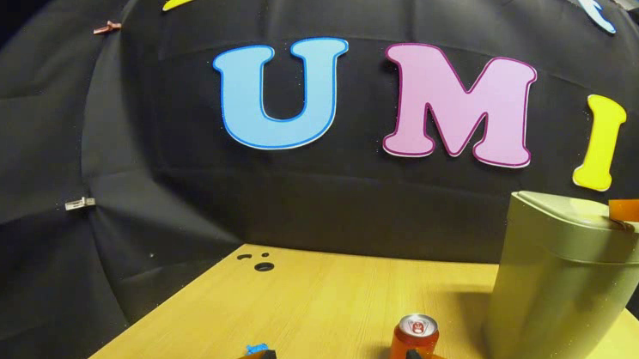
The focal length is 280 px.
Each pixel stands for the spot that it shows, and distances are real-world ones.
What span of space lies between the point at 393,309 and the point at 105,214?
838 mm

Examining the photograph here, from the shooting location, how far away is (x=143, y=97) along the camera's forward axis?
71.6 centimetres

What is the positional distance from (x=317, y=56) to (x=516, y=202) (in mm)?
539

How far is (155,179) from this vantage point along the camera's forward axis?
0.77 metres

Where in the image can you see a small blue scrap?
(257, 348)

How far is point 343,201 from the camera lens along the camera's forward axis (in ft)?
2.21

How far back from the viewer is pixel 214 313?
0.46 metres

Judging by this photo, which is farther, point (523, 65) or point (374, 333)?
point (523, 65)

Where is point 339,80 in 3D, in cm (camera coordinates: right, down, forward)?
(4.2, -26.5, 60.3)

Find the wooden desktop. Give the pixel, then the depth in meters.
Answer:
[319, 319], 0.445 meters

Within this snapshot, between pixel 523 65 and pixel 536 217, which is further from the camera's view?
pixel 523 65

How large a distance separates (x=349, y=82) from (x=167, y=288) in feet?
2.84

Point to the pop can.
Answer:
(412, 345)

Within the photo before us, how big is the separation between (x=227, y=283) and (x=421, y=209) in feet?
1.68

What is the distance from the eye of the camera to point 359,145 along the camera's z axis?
0.62 m

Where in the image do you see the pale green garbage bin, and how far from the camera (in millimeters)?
(564, 294), 185 millimeters

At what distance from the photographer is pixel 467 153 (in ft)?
1.84

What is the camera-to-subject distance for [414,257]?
26.10 inches

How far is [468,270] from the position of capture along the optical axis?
60.2cm

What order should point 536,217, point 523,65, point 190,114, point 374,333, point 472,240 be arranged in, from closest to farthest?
point 536,217 < point 374,333 < point 523,65 < point 472,240 < point 190,114

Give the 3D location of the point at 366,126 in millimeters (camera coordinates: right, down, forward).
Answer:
(103, -139, 611)
